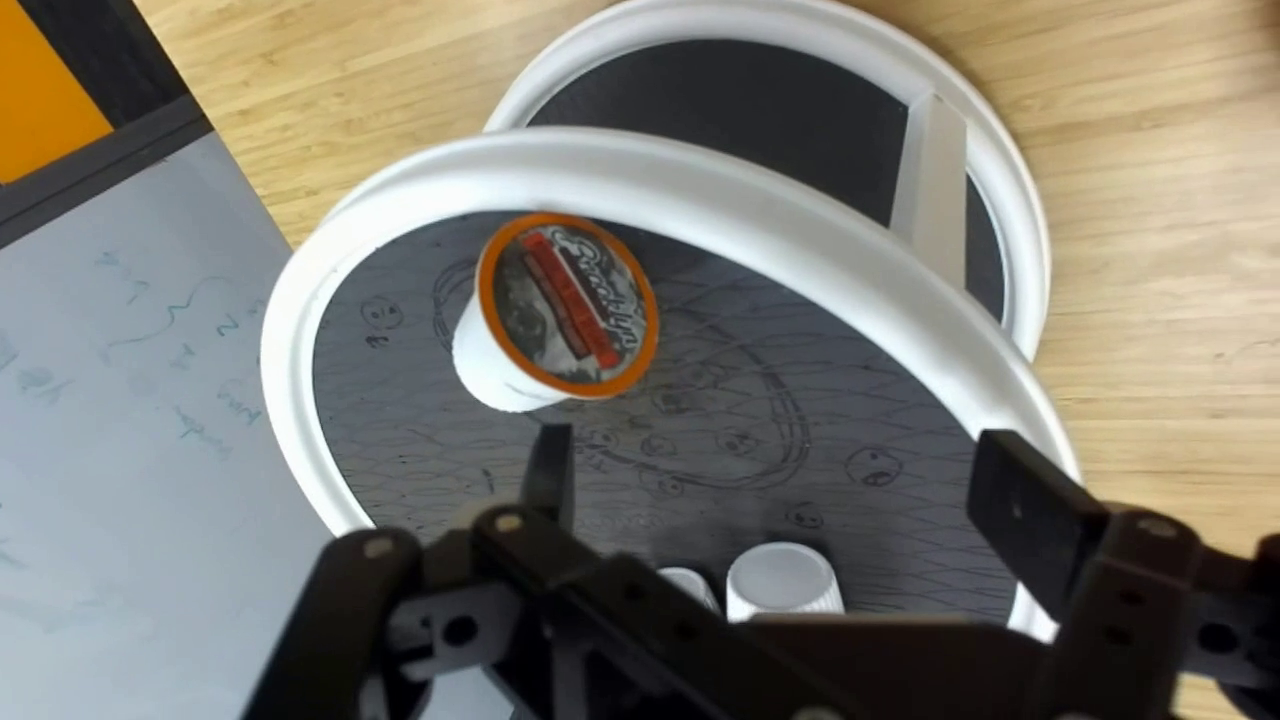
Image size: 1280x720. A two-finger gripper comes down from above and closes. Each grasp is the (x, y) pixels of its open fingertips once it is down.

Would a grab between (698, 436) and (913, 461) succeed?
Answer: No

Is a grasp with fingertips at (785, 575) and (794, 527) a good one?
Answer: Yes

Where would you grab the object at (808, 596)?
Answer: [[699, 539], [884, 567]]

